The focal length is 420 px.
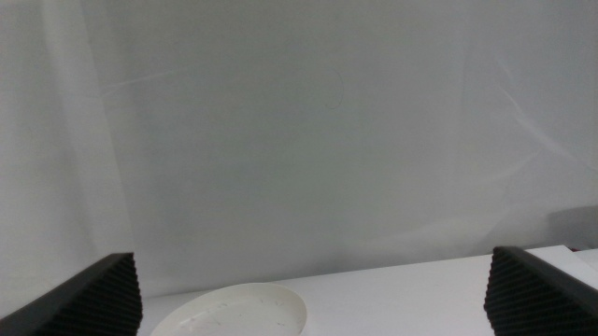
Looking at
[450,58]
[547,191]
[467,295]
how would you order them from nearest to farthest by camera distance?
[467,295]
[450,58]
[547,191]

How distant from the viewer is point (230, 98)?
561 mm

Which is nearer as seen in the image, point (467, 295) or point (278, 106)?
point (467, 295)

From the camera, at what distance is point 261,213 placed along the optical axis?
23.61 inches

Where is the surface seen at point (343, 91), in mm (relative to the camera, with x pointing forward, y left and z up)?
(559, -67, 105)

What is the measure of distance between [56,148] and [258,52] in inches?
11.90

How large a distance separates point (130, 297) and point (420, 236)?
21.78 inches

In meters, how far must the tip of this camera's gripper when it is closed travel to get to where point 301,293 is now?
0.461

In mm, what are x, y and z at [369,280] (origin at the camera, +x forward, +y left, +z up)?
(568, -103, -148)

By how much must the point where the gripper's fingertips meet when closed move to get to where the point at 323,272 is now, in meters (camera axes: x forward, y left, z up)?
(0.505, -0.038, -0.118)

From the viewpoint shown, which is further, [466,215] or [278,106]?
[466,215]

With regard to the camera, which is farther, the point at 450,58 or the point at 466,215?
the point at 466,215

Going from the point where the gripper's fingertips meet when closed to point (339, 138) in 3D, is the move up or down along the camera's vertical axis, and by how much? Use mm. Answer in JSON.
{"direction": "up", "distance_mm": 75}

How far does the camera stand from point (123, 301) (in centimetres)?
11.1

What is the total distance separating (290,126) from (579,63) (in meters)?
0.396

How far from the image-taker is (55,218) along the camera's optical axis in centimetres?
59.6

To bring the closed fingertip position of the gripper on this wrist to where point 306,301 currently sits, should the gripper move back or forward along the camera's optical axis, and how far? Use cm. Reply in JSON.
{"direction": "forward", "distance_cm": 41.8}

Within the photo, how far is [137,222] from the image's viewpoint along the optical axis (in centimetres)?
59.5

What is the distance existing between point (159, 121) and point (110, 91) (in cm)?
7.2

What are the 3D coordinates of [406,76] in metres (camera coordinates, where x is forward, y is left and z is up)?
(0.557, -0.150, 0.124)

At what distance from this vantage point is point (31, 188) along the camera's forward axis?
0.587 metres

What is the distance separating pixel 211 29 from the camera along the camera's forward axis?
0.539 metres

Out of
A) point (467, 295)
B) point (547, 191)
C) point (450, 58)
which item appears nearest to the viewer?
point (467, 295)

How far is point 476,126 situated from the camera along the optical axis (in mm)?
579

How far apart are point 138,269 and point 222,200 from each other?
16.0 centimetres

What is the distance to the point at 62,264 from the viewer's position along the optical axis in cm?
61.1

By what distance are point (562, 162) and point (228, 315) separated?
504mm
